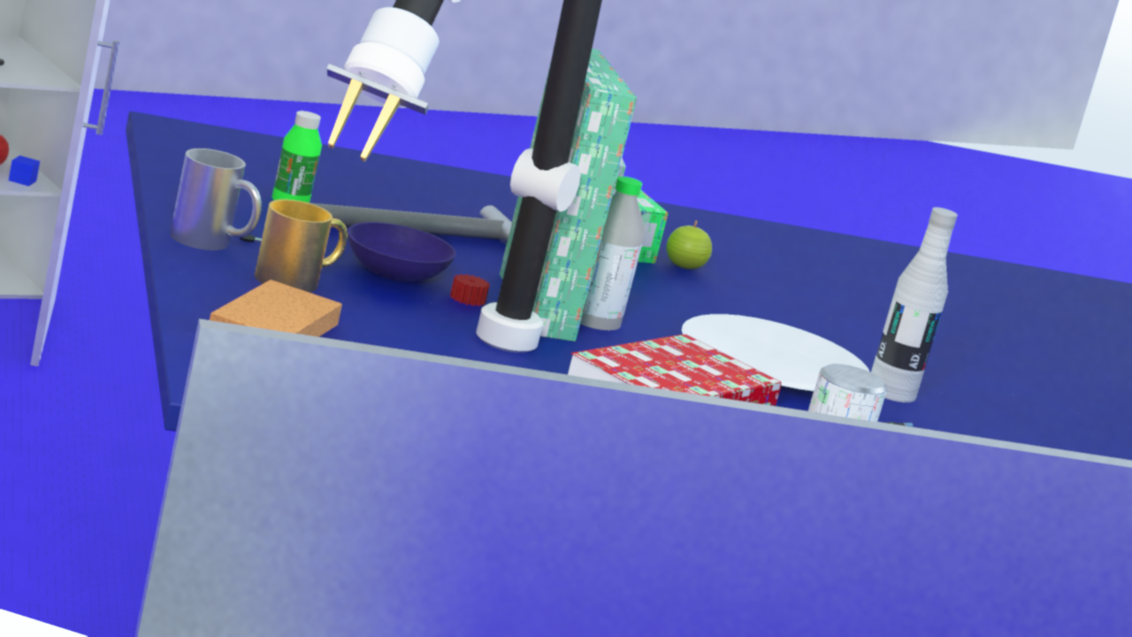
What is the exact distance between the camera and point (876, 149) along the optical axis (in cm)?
761.5

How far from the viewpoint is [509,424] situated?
93.68 inches

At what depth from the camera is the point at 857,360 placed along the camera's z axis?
309.4cm

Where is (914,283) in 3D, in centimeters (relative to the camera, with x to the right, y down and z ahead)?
(40.8, -4.1, 299.7)

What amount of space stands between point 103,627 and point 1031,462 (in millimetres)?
1621

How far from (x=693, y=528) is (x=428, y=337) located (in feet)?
1.702

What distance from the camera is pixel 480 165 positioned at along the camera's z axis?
21.018ft

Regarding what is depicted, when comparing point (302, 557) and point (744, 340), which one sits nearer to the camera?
point (302, 557)

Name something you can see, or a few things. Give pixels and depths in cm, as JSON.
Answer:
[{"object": "mug", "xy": [297, 244], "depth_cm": 287.1}, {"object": "box", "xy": [281, 310], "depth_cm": 274.7}]

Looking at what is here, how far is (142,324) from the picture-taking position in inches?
189.37

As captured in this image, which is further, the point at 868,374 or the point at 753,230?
the point at 753,230

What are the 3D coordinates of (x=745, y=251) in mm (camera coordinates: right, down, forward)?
(244, -91, 3486)

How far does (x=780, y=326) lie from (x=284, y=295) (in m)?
0.675

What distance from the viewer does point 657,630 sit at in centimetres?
249.0

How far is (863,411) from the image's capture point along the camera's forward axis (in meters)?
2.705

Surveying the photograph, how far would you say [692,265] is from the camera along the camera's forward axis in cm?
332.3

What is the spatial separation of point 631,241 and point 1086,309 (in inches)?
35.99

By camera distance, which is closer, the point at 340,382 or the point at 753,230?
the point at 340,382
